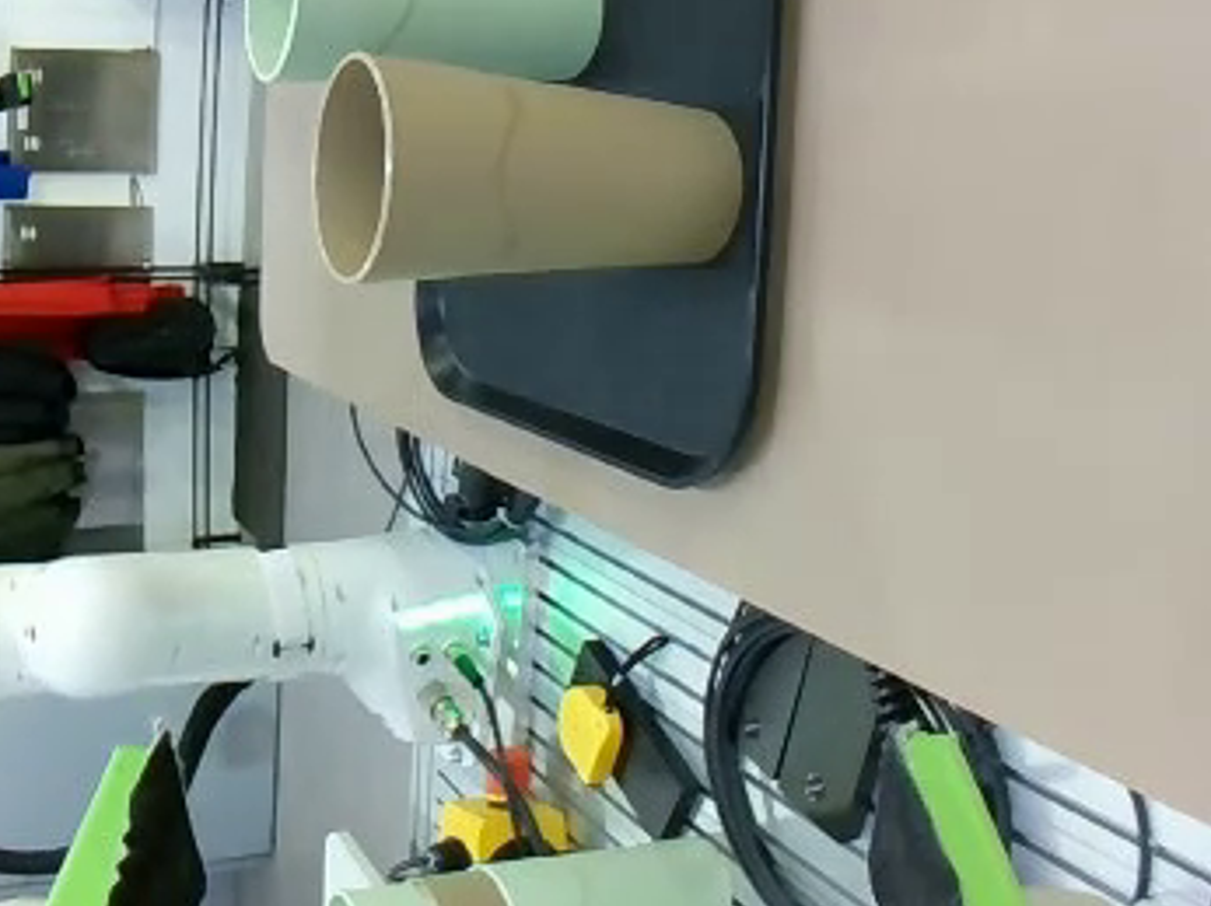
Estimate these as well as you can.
**Question:** Work out how long the tall tapered matte tan-brown cup at (449, 173) is.
**Answer:** About 6.7 inches.

**Question:** need width of the tall tapered matte tan-brown cup at (449, 173)
**Answer:** About 2.8 inches.

**Question:** Looking at this photo, what's the depth of the black rounded-square tray?
**Answer:** About 23.1 inches.

**Question:** The tall tapered matte tan-brown cup at (449, 173) is how far from the black rounded-square tray at (628, 365)?
**Answer:** About 7.2 inches.

**Question:** What's the camera depth reading for the tall tapered matte tan-brown cup at (449, 173)?
**Answer:** About 17.1 inches.

